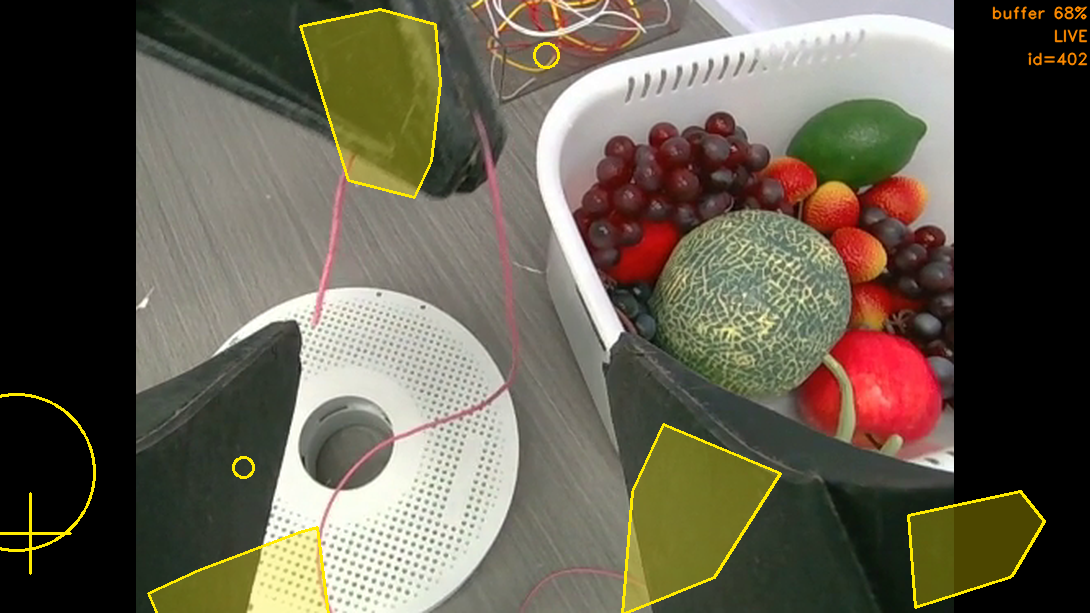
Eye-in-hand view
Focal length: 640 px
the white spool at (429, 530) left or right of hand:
left
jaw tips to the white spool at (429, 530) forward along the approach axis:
3.0 centimeters
